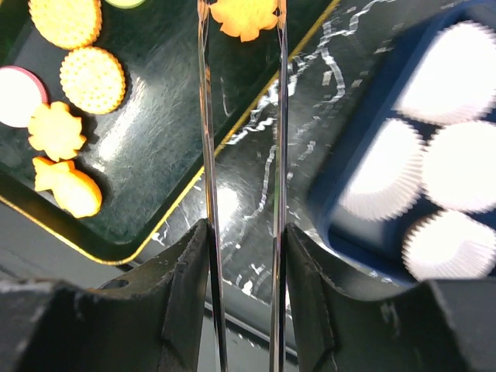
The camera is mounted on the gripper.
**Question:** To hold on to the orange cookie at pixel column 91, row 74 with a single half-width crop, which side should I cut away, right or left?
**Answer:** Right.

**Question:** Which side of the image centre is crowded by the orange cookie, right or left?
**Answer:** Left.

